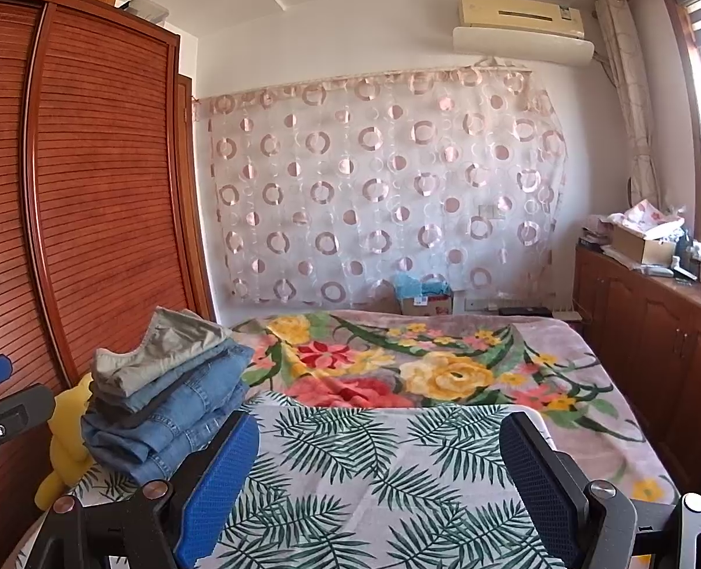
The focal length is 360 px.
Input: Now find how far the spot at (310,276) is from the cardboard box at (427,303). I need it in m.
Output: About 0.75 m
Input: Does the gap between the lens and the cardboard box at (427,303) exceed 0.9 m?
Output: Yes
Input: How far off is the spot at (310,276) from whoever took this picture? I need it in m.
Output: About 2.25 m
Input: Estimate depth: the spot at (493,302). I need it in m.
Output: About 2.01 m
